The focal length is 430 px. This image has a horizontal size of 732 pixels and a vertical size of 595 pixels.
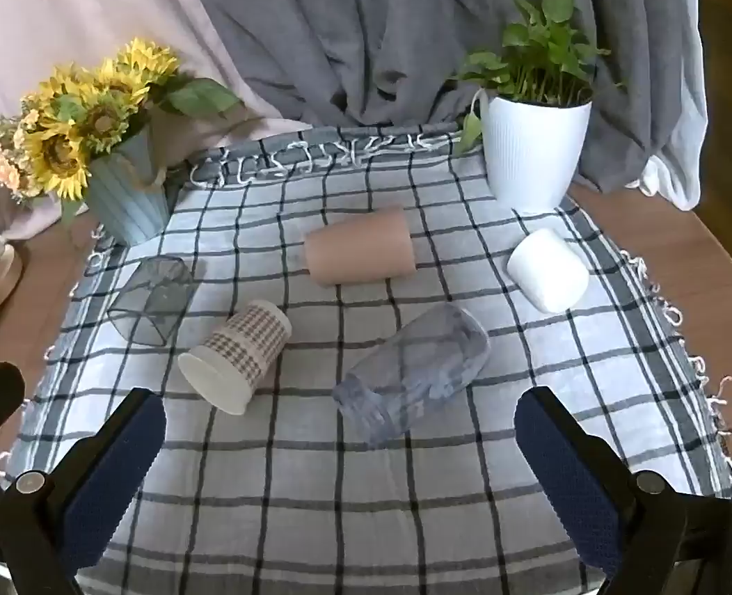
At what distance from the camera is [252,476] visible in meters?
0.329

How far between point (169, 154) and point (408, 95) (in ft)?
1.270

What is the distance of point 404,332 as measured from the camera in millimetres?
346

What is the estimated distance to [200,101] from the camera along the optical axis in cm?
50.1

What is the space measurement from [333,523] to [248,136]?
0.582 metres

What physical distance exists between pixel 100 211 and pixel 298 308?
0.326 meters

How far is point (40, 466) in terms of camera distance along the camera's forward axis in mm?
329

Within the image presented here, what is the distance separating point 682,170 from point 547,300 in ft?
1.205

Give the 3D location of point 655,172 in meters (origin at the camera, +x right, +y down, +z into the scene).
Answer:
(0.436, -0.177, 0.515)

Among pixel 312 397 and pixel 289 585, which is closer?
pixel 289 585

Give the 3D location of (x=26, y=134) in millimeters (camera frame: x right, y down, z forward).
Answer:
(-386, -180, 348)

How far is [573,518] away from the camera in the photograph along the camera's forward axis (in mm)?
79

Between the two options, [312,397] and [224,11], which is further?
[224,11]

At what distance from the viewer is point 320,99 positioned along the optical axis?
0.584m

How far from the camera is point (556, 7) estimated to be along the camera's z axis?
1.260ft

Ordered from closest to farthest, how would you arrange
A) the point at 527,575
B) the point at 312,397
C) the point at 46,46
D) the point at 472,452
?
the point at 527,575 → the point at 472,452 → the point at 312,397 → the point at 46,46

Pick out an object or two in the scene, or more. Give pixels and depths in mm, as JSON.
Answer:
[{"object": "white planter", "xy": [534, 158], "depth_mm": 458}, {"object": "sunflower pot", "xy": [126, 201], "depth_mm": 507}, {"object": "checked cloth", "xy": [304, 520], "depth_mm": 301}]

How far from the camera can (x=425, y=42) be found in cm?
49.0
